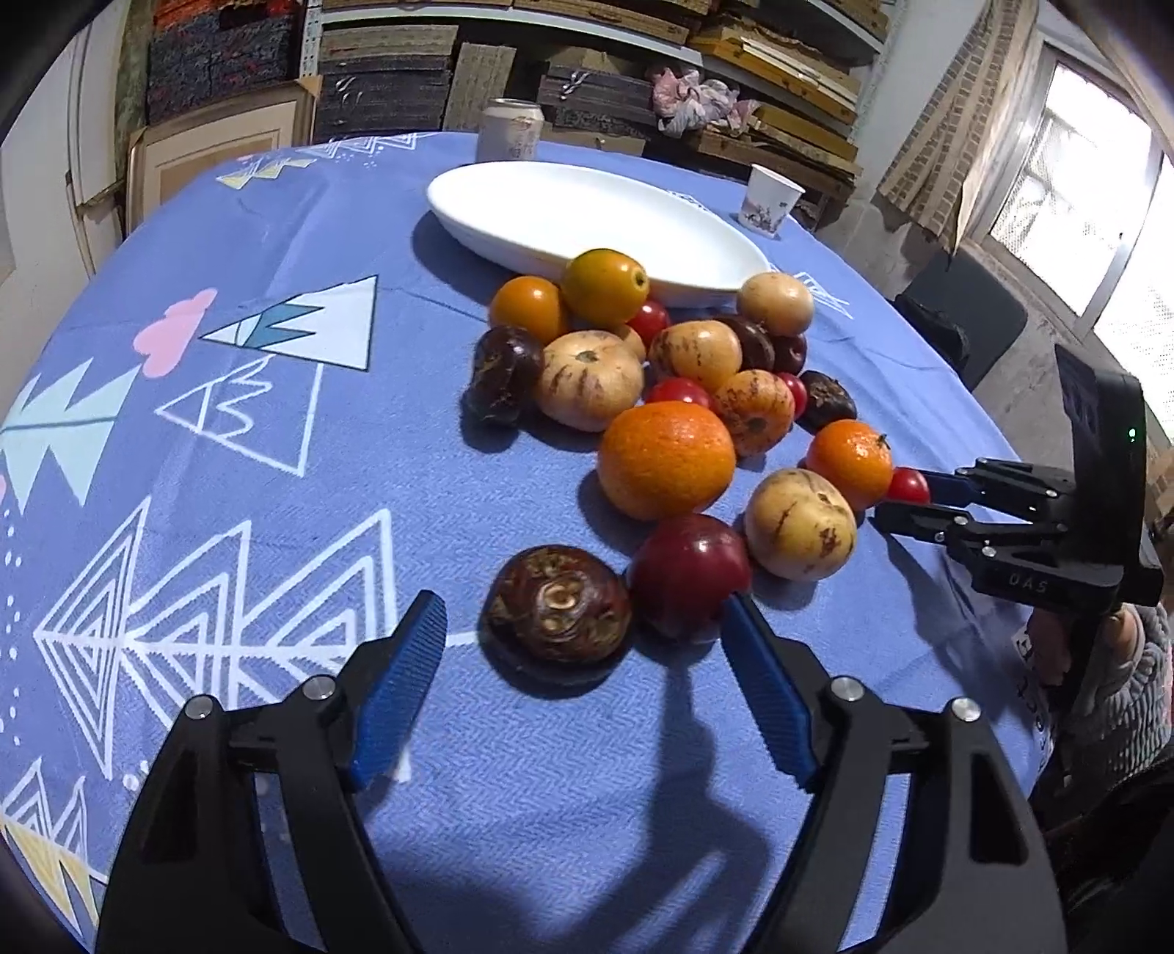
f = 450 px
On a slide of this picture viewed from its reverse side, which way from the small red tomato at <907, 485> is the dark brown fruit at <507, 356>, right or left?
right

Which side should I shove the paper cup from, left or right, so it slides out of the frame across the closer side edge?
left

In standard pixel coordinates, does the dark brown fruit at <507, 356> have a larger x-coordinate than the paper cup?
no

